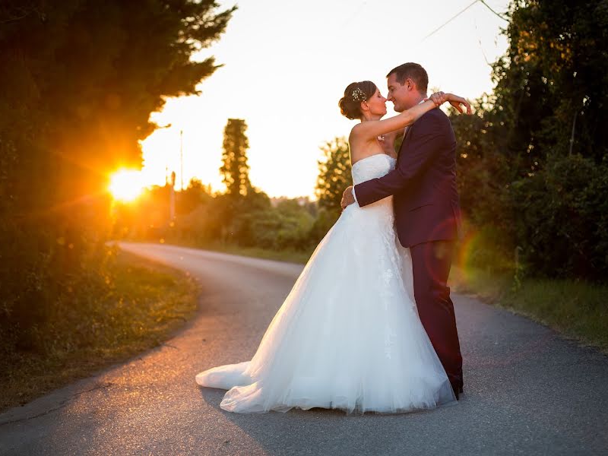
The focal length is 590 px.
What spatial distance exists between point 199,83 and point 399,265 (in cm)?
743

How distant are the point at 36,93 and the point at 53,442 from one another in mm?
4545

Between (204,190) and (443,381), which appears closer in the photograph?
(443,381)

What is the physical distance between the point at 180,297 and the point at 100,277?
3.31 metres

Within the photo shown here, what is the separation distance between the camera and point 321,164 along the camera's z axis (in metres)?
28.9

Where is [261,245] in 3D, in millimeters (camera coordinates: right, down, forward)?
(-2700, 1124, 37327)

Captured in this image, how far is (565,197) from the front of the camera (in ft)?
29.3

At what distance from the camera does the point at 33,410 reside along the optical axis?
16.9 feet

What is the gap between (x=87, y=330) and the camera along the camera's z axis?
8.38 metres

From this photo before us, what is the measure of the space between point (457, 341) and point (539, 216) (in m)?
6.05

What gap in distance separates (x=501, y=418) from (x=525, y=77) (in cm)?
962

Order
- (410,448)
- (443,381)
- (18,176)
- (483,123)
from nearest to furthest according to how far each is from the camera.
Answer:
(410,448) < (443,381) < (18,176) < (483,123)

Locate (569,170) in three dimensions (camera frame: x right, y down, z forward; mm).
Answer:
(4042, -873, 8954)

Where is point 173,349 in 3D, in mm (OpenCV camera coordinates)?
(-1703, 1595, 7773)

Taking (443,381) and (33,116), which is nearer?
(443,381)

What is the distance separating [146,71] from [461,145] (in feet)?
26.5

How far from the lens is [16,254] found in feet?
22.1

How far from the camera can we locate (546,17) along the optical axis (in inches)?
374

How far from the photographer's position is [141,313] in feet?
35.1

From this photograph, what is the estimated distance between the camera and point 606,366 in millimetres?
5035

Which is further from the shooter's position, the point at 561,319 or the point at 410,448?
the point at 561,319

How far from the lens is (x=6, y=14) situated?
5965 millimetres

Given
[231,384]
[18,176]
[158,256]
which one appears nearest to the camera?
[231,384]
